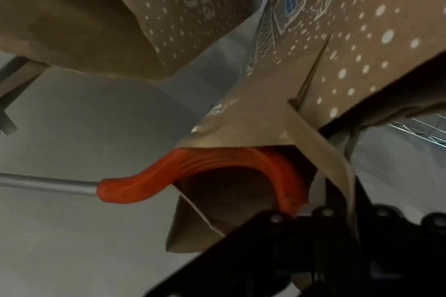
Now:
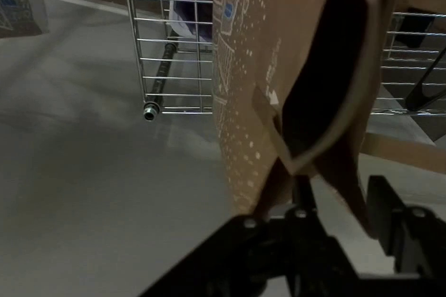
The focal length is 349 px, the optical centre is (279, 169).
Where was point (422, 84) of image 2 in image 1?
out of view
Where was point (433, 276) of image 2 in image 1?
on the gripper
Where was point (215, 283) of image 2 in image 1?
on the gripper
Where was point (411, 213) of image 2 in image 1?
on the gripper
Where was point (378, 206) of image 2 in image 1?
on the gripper
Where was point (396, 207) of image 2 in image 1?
on the gripper
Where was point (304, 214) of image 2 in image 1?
on the gripper
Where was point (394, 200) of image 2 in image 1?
on the gripper
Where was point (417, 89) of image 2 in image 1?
out of view
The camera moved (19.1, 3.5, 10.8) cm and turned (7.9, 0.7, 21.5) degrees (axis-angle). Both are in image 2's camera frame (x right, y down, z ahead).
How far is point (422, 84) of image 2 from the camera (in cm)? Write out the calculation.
Match in image 1: out of view, so can't triangulate
Depth by eye: about 68.1 cm
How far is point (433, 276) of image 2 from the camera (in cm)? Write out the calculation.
Match in image 1: it moves with the camera, so can't triangulate
Depth by eye: about 8.9 cm
